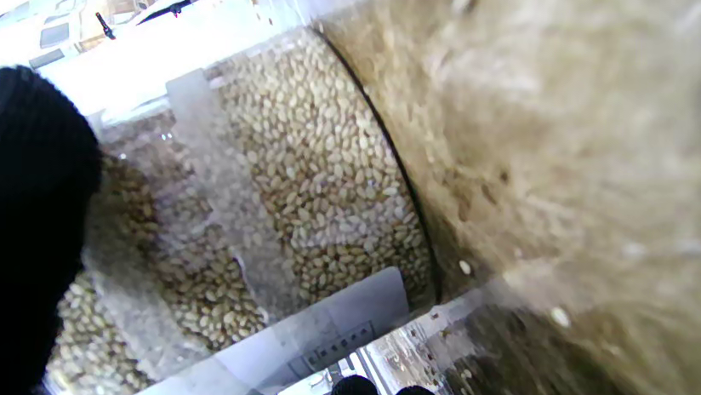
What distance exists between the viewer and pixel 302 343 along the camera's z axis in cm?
9.1

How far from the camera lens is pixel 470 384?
4.62 inches

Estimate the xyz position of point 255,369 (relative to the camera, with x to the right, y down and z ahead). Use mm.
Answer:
(-19, 34, 89)

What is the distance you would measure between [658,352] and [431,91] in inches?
1.69

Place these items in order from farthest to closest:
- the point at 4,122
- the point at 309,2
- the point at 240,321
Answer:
1. the point at 309,2
2. the point at 240,321
3. the point at 4,122

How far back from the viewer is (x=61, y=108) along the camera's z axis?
0.07 meters

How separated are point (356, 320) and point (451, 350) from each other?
0.04 meters

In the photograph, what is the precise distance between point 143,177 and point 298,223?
0.03m

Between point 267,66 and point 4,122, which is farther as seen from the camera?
point 267,66

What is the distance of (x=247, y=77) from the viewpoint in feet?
0.32

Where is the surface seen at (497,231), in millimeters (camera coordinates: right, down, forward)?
(21, 5, 68)

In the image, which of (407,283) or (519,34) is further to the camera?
(407,283)

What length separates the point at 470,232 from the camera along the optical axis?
7.7cm

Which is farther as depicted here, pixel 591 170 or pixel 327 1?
pixel 327 1

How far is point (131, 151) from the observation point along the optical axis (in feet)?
0.28

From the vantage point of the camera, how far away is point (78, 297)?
0.08 metres

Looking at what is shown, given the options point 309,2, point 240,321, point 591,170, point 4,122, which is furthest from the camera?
point 309,2

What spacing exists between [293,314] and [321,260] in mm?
12

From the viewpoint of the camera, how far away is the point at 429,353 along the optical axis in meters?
0.15

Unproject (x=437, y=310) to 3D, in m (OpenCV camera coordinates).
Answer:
(0.022, 0.028, 0.115)

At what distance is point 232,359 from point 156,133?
0.04 m

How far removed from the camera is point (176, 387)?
0.09 m
